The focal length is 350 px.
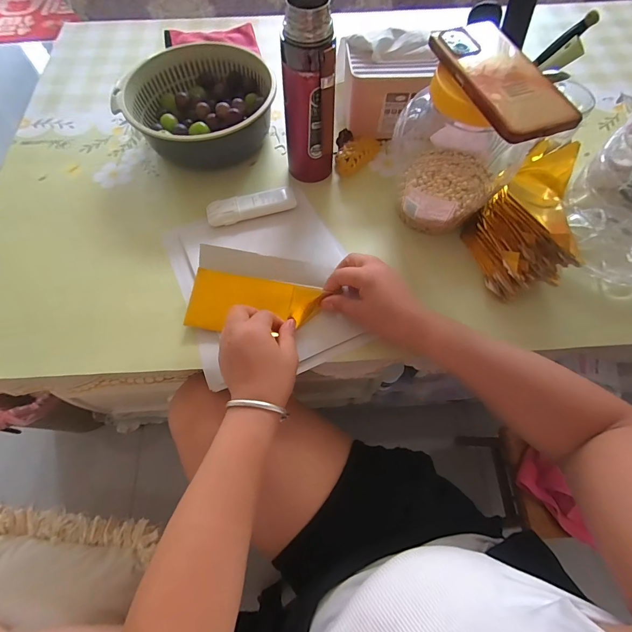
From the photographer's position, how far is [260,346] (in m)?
0.358

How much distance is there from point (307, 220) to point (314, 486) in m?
0.346

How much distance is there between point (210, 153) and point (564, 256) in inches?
19.86

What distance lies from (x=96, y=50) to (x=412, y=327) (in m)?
0.820

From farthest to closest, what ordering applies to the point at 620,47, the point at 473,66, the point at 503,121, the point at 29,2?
1. the point at 29,2
2. the point at 620,47
3. the point at 473,66
4. the point at 503,121

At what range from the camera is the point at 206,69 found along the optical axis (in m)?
0.596

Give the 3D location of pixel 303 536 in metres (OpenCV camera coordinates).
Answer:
(-0.015, 0.279, 0.448)

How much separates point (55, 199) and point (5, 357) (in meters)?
0.246

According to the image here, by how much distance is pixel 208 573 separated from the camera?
10.87 inches

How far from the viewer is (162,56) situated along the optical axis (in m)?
0.566

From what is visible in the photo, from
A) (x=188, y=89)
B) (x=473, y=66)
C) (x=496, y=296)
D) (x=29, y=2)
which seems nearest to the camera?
(x=473, y=66)

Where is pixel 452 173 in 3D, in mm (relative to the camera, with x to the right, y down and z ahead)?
(186, -194, 483)

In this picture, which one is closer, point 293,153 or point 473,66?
point 473,66

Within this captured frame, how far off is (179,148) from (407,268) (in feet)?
1.267

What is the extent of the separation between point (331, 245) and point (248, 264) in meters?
0.119

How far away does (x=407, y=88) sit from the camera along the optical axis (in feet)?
1.645

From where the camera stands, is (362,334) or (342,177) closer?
(362,334)

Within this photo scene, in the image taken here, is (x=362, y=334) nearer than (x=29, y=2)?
Yes

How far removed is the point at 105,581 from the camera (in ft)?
1.486

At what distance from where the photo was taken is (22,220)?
1.683 ft

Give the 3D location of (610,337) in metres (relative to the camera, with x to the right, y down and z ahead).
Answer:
(0.373, 0.027, 0.448)

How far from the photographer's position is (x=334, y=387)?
25.89 inches

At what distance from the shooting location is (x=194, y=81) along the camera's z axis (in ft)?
1.990
